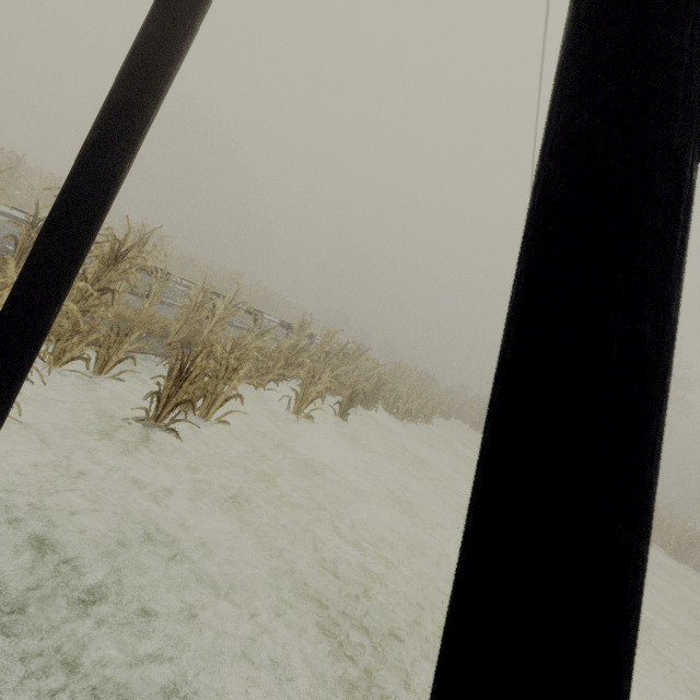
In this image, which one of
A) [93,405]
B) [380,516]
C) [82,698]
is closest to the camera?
[82,698]

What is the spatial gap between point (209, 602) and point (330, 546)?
2057 mm

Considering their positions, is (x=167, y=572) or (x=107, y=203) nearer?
(x=107, y=203)

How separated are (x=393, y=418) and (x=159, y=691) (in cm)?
1205

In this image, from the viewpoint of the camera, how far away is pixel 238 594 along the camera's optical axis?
3.31m

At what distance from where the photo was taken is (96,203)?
233cm

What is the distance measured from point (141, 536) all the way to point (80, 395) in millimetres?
2626

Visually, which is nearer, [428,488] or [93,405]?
[93,405]

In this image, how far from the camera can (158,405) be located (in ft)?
14.5

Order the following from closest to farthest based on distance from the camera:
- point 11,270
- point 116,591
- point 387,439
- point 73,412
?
point 116,591 → point 11,270 → point 73,412 → point 387,439

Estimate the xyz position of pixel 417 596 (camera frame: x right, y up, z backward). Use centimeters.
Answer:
(92, -337, -479)

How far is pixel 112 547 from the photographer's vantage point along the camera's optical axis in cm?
307

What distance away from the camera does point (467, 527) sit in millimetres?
618

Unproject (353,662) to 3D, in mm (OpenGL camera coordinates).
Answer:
(36, -2929, -3283)

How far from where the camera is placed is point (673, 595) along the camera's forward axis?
12.3 m

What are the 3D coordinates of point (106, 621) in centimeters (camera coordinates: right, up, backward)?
(-175, -196, -252)

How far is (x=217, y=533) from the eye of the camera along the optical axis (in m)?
3.91

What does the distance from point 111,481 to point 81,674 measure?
194 centimetres

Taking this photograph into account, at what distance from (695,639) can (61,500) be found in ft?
47.3

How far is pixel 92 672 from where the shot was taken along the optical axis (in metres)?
2.21

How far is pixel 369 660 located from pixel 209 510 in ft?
7.57

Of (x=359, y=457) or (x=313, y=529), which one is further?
(x=359, y=457)

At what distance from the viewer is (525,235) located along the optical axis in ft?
2.26
